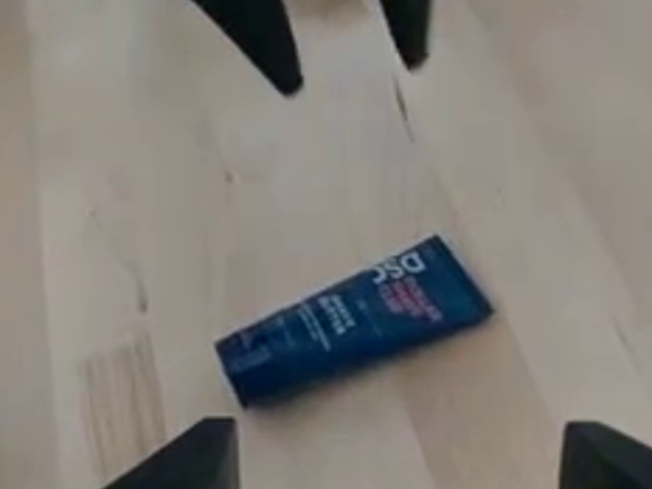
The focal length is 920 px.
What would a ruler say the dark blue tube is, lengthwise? It's about 100 mm long.
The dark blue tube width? Best guess: 33 mm.
